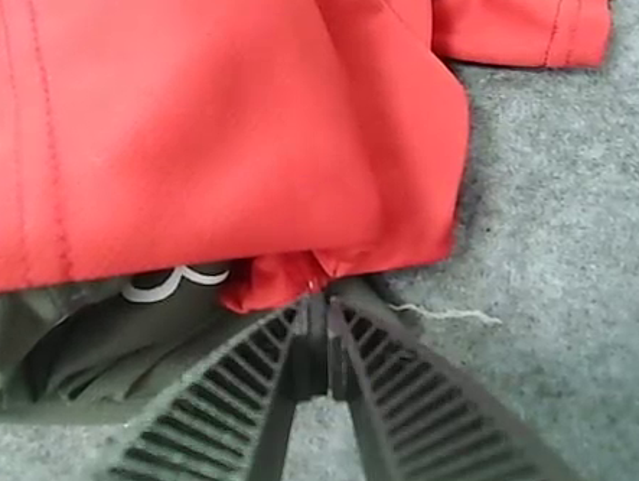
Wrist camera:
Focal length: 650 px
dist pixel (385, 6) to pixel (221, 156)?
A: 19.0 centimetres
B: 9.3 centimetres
B
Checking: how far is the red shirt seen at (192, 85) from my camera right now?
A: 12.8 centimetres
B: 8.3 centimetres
A
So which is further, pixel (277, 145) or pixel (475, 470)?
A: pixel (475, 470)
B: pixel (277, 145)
B
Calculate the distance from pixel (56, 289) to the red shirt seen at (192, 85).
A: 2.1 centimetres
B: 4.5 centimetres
B
